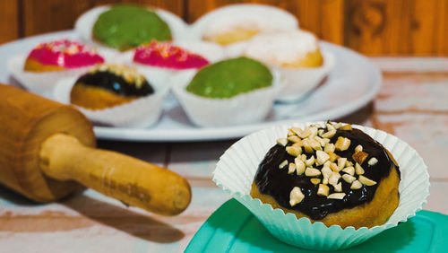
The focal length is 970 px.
which farther the pastry in paper cup located at (x=303, y=228) or the pink iced cupcake located at (x=61, y=56): The pink iced cupcake.
true length of the pink iced cupcake located at (x=61, y=56): 0.058 meters.
max dimension of the white paper cupcake liner located at (x=123, y=111): 0.074 meters.
